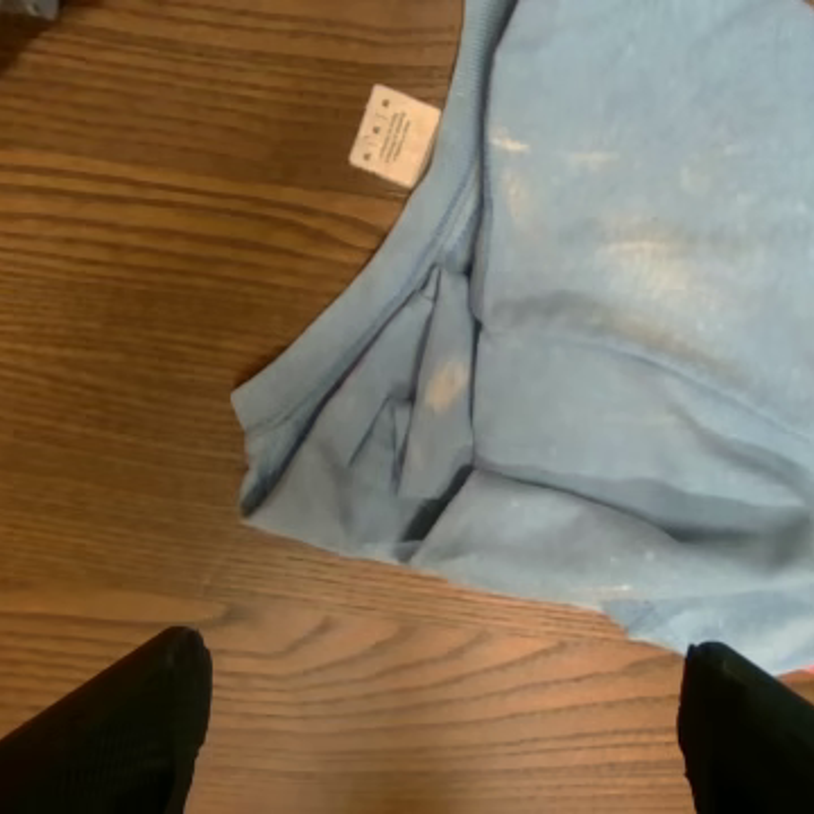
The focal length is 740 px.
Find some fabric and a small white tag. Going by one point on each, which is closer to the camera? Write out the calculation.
Fabric: pixel (722, 385), depth ≈ 26.5 cm
Small white tag: pixel (394, 134), depth ≈ 24.0 cm
Depths: 24.0 < 26.5
Closer: small white tag
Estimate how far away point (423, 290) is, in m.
0.255
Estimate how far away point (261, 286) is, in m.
0.254
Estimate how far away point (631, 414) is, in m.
0.269
